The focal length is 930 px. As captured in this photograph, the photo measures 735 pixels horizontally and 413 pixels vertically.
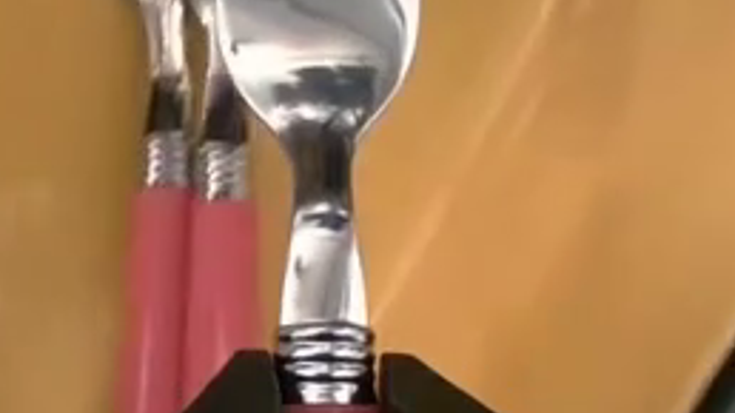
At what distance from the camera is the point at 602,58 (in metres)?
0.20

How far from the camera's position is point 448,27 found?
0.670 ft

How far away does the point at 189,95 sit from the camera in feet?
0.58

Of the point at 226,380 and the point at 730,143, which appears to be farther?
the point at 730,143

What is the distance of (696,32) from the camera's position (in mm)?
180

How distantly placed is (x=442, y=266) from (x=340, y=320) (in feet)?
0.37

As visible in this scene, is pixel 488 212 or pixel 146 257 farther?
pixel 488 212

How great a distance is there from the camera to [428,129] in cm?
20.9

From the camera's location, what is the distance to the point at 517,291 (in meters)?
0.20

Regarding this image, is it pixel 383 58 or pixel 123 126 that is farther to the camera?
pixel 123 126

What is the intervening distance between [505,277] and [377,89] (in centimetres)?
9.4

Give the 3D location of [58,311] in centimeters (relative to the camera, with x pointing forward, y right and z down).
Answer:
(18.9, -6.6, 2.2)

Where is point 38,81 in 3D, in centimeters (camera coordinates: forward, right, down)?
(17.6, -6.5, -2.5)

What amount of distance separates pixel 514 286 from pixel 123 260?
0.08 meters

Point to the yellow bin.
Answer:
(633, 81)

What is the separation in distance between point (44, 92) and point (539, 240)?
10.6cm

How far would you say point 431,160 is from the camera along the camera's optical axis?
0.21m

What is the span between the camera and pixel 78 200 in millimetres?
185
